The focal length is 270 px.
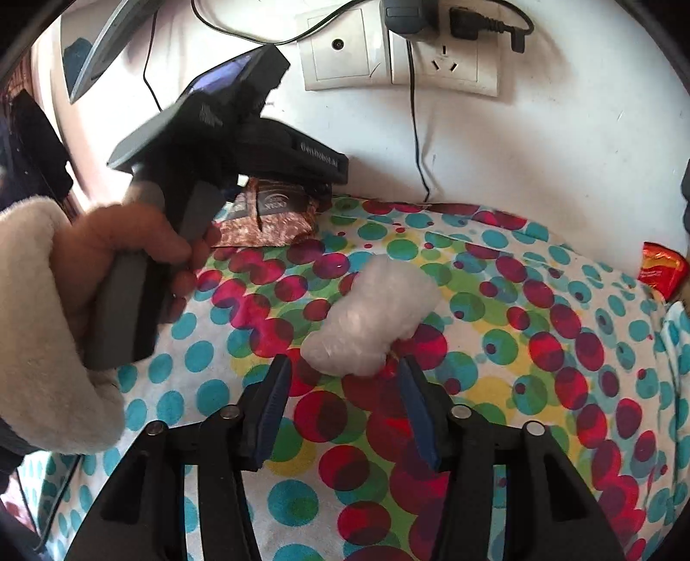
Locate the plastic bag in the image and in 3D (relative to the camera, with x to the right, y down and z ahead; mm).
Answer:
(375, 311), at (16, 9, 130)

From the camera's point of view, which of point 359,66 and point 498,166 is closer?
point 359,66

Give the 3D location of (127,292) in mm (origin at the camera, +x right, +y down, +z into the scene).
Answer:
(-93, 0, 86)

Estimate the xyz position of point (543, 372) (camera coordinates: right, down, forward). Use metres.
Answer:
(0.116, 0.046, 0.118)

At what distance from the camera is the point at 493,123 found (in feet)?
0.502

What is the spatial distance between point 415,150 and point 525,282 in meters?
0.143

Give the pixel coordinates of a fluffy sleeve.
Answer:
(43, 324)

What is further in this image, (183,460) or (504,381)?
(504,381)

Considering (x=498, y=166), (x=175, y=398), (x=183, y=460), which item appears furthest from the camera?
(x=498, y=166)

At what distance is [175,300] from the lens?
0.119 metres

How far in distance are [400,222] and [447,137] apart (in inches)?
3.48

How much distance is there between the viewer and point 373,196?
25.8cm

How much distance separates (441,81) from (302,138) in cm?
12.0

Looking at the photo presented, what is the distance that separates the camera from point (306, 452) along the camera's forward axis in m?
0.111

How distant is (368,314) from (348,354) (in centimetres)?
2.2

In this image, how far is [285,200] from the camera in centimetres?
18.9

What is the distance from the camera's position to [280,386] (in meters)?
0.095

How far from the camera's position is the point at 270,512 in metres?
0.090

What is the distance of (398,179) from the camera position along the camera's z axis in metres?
0.233
